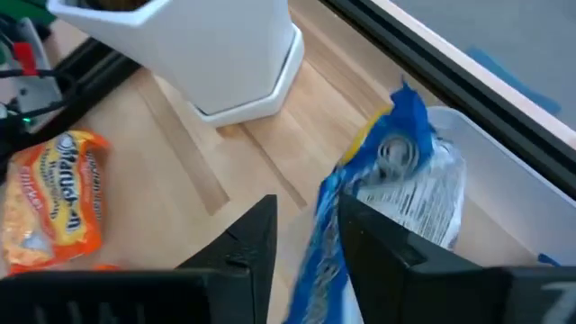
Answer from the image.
Input: Gripper shoves the orange-red noodle packet near (55,208) sideways, camera view: which way does it go, left or right?
Output: left
Input: Would a gripper nudging the orange-red noodle packet near (55,208) straight to the image's vertical midline push it right or left?
Output: right
